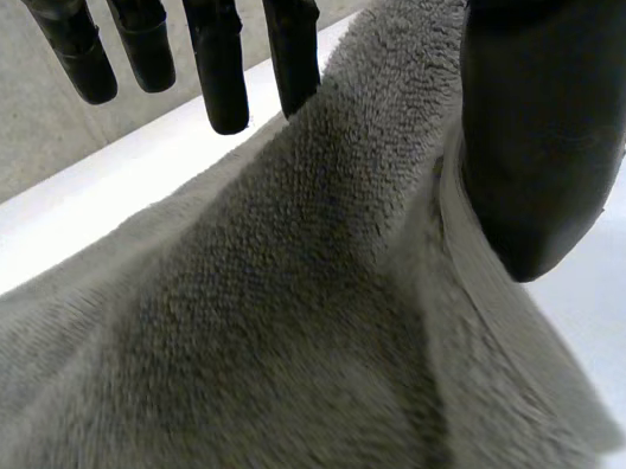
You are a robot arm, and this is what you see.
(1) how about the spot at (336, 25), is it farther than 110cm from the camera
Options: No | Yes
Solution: No
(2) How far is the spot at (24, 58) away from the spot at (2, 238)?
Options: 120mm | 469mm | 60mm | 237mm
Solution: 237mm
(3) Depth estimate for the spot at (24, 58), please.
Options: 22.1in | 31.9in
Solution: 22.1in
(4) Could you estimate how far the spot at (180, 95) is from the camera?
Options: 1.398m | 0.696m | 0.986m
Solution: 0.696m
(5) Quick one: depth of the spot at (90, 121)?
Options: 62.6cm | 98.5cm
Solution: 62.6cm
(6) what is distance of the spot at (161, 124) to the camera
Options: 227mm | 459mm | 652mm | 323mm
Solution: 652mm
